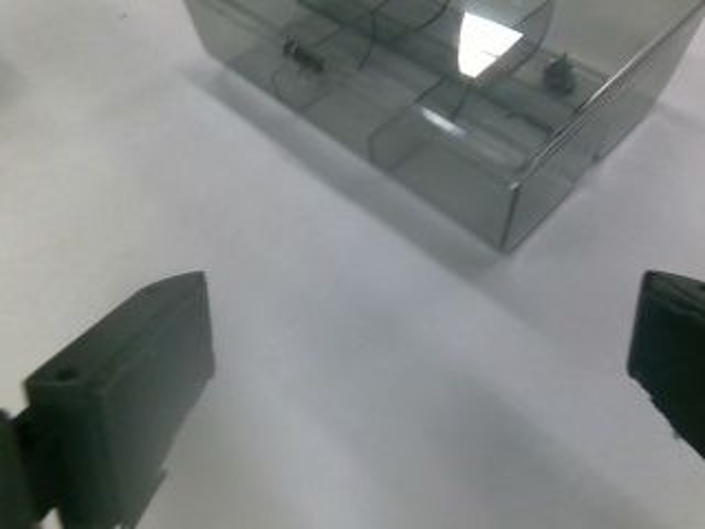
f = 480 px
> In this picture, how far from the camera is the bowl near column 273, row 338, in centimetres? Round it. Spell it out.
bowl not found
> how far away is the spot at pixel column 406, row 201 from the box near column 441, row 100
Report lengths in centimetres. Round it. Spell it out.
six centimetres
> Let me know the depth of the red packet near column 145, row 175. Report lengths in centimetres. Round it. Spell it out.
red packet not found
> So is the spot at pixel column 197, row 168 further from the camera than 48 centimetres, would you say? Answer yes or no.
no
